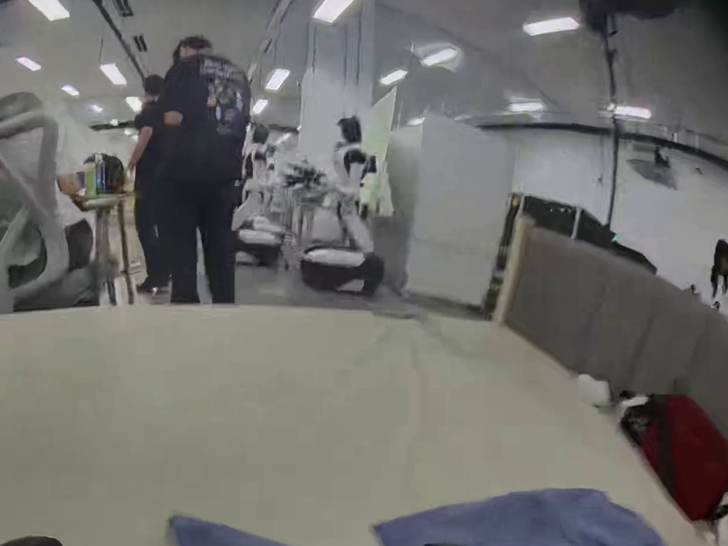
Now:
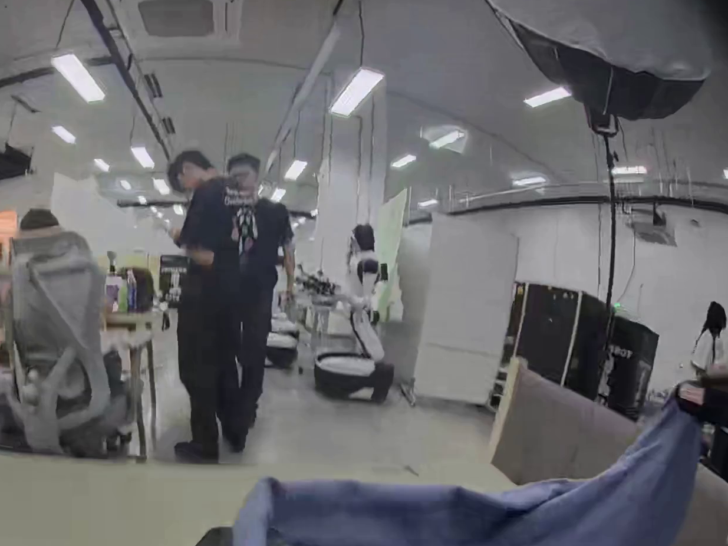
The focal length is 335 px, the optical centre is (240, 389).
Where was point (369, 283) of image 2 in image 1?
[356, 174]
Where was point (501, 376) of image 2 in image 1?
[496, 279]
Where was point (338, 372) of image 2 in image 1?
[326, 264]
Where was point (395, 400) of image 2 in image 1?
[386, 295]
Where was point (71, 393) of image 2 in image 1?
[25, 260]
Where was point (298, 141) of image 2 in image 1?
[280, 51]
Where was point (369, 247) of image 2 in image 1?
[356, 140]
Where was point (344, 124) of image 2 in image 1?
[328, 35]
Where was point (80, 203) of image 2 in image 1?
hidden
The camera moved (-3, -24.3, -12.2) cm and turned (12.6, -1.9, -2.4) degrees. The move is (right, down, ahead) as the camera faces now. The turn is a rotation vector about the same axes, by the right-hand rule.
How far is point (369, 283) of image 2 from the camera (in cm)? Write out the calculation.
In image 1: (356, 174)
Lens distortion: too large to triangulate
Estimated depth ≈ 254.1 cm
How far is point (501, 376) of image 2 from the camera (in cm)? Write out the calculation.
In image 1: (496, 279)
Lens distortion: too large to triangulate
Estimated depth ≈ 281.5 cm
